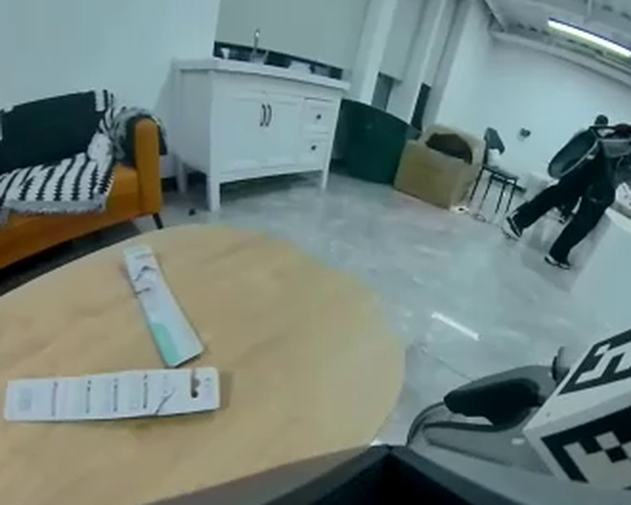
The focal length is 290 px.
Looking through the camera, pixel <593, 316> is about 1.254 metres away.
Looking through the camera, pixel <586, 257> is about 1.433 metres away.
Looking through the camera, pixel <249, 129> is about 1.679 metres away.
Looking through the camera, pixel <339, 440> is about 0.229 metres away.
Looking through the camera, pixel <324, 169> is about 2.275 metres away.
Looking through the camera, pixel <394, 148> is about 2.532 metres away.
